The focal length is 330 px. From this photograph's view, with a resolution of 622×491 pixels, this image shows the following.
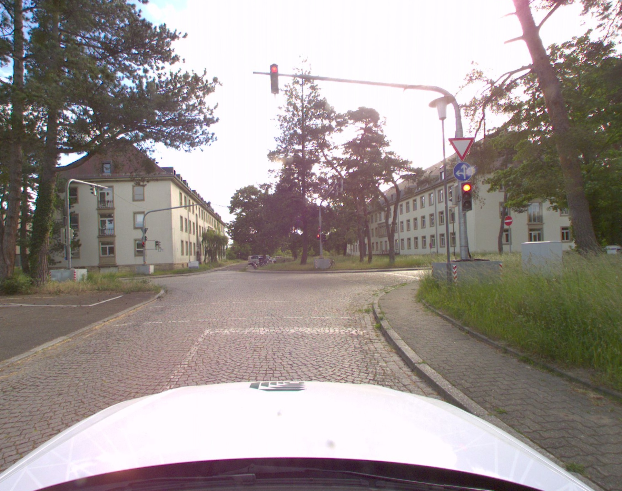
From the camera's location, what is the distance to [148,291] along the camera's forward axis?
14243 millimetres

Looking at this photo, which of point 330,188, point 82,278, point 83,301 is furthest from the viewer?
point 330,188

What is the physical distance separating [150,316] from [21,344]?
3.08 m

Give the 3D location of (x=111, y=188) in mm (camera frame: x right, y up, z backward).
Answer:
(-25334, 7117, -39924)

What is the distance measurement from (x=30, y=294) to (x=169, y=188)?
99.4 ft

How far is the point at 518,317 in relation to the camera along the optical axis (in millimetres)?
4725

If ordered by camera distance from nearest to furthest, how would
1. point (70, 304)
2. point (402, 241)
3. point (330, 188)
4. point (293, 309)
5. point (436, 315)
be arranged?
1. point (436, 315)
2. point (293, 309)
3. point (70, 304)
4. point (330, 188)
5. point (402, 241)

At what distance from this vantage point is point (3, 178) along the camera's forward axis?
16.7 meters

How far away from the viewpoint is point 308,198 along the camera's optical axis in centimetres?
3889

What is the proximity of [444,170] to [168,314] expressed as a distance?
8449 mm

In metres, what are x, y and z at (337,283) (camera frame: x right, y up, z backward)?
(1.31, -2.00, -17.91)

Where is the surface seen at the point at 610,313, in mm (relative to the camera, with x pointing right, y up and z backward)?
(3380, -768, -4233)

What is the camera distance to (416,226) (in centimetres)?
6493

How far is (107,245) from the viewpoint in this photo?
39914 mm

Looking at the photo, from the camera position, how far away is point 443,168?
9406 mm

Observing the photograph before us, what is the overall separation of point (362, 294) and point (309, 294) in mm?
1988

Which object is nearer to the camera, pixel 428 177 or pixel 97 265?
pixel 428 177

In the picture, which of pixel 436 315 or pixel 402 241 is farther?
pixel 402 241

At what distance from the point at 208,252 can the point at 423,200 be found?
130 feet

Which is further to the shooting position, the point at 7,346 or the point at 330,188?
the point at 330,188

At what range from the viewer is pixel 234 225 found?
2021 inches

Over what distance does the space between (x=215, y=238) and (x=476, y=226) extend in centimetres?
4175

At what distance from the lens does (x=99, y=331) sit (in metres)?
7.21
